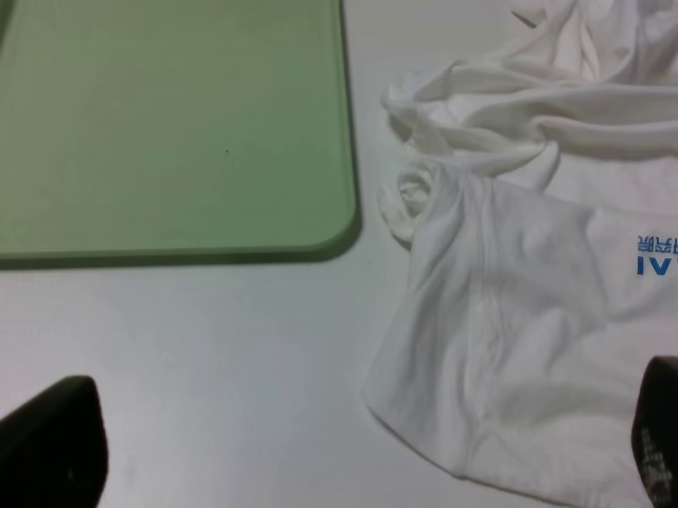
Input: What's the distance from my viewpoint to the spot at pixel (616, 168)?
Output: 0.450 m.
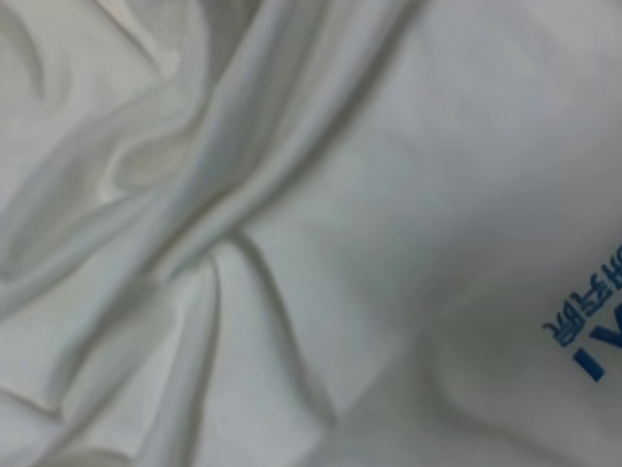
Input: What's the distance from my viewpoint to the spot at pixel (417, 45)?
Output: 0.299 m.
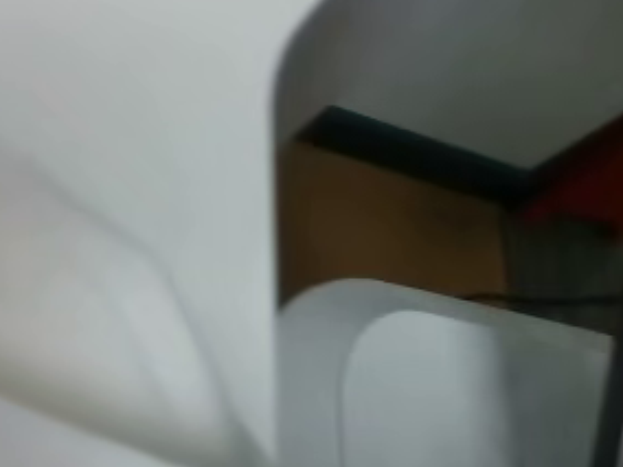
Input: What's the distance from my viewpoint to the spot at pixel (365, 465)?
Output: 0.465 m.
